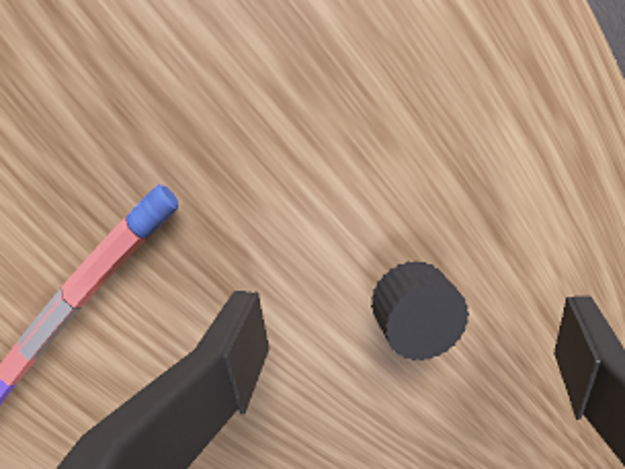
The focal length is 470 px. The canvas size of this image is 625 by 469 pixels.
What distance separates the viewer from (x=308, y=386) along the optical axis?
16.8 centimetres

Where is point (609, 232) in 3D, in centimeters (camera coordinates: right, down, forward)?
(11.9, -0.2, 16.5)

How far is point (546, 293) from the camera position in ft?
0.558

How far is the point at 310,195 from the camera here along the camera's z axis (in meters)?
0.144

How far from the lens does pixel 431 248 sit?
156mm

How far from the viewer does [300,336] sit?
0.526 feet

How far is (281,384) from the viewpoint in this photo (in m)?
0.166

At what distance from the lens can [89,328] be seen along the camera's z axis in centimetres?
14.8

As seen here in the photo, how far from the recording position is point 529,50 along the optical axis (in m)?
0.136

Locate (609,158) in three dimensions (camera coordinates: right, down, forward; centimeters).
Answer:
(11.2, -3.1, 15.3)

